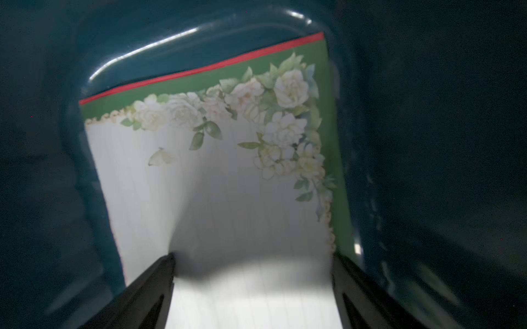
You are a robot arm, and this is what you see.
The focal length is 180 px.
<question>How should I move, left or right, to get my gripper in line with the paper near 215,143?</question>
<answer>Left.</answer>
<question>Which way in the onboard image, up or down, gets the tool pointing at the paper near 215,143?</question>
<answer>Up.</answer>
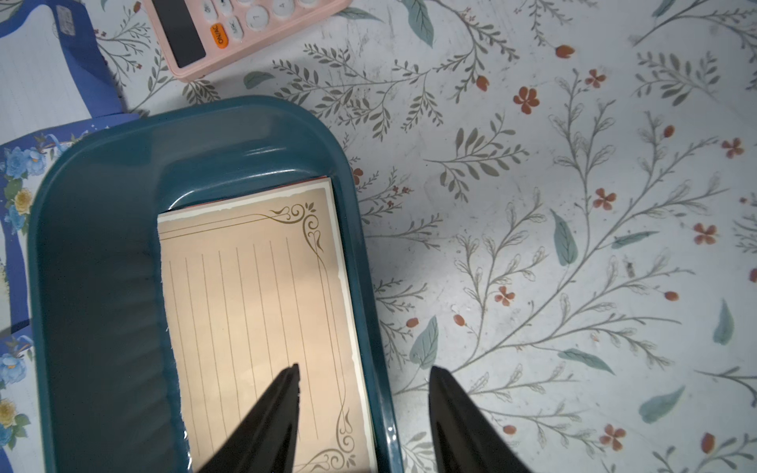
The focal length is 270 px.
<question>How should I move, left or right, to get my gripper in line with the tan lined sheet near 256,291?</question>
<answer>Left.</answer>
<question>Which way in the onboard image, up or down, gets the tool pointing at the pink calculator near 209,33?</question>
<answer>Up.</answer>
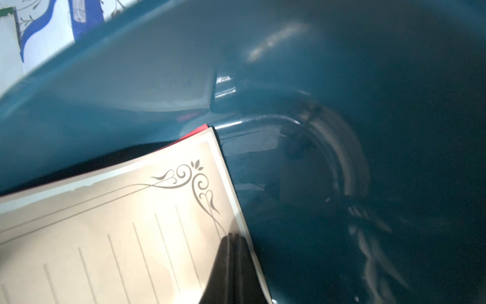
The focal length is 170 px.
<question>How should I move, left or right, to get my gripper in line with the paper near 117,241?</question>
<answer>Left.</answer>
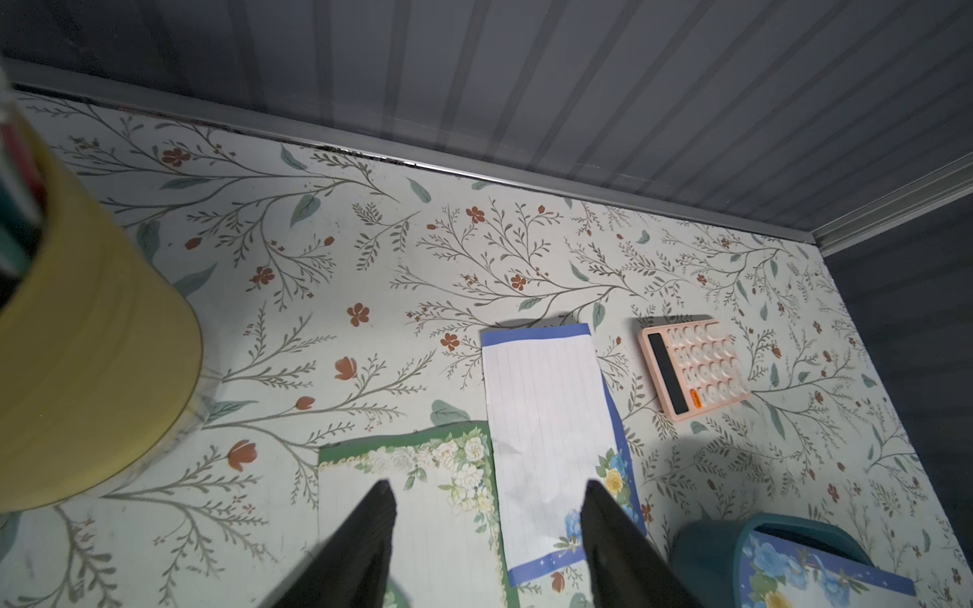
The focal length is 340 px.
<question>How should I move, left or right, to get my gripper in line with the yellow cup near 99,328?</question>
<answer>Left.</answer>
